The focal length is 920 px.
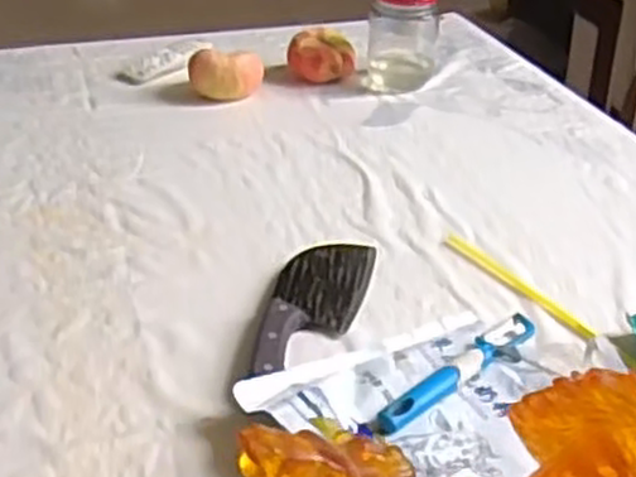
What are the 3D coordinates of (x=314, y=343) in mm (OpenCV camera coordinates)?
(-2, 88, 778)

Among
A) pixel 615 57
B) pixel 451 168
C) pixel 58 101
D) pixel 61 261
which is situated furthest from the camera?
pixel 615 57

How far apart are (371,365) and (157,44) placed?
2.555 ft

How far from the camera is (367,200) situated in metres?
0.99

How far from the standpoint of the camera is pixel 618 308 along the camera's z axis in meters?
0.82

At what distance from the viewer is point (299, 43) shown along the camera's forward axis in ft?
4.12

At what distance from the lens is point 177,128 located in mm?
1140

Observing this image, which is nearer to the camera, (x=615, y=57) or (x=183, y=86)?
(x=183, y=86)

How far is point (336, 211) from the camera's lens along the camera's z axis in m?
0.96

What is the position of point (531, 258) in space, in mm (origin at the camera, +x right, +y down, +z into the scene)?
(209, 19, 891)

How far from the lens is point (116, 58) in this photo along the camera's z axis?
131.9 cm

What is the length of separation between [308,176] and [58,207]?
26.9cm

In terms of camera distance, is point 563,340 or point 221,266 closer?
point 563,340

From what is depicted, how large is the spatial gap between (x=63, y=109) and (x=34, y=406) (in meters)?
0.57

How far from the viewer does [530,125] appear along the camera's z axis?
116.8cm

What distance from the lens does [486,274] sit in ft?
2.84

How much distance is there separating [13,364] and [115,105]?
52.2cm

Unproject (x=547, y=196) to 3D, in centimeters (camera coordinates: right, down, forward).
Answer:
(25.3, -4.7, 100.5)

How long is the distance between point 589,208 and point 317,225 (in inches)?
11.73

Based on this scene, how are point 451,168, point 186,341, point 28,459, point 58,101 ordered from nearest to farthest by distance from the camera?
point 28,459 → point 186,341 → point 451,168 → point 58,101

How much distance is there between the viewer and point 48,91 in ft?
4.07

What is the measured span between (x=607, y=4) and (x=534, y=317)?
49.65 inches
